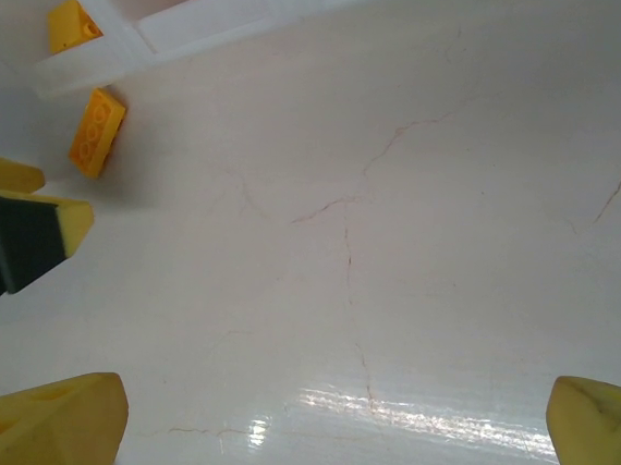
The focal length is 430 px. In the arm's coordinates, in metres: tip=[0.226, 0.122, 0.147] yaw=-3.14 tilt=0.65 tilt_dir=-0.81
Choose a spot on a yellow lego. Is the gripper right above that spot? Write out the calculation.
Yellow lego: at (105, 112)
Spot straight below the gripper: (462, 308)
Offset right in the picture ≈ -0.261 m
Offset up in the picture ≈ 0.129 m
Picture right, in the arm's axes = (cos(yaw), sin(yaw)) = (cos(-3.14), sin(-3.14)) = (-1.000, -0.002)
Picture up, in the arm's axes = (-sin(yaw), cos(yaw)) = (0.002, -1.000)
Move = offset right × picture right + offset up × picture up = -0.261 × (-1.000, -0.002) + 0.129 × (0.002, -1.000) = (0.261, -0.128) m
New position = tip + move = (0.226, 0.122) + (0.261, -0.128) = (0.487, -0.006) m
Distance to move = √(0.261² + (-0.128)²) = 0.291 m
Lined up (within 0.02 m)? 0.291 ≥ 0.02, so no
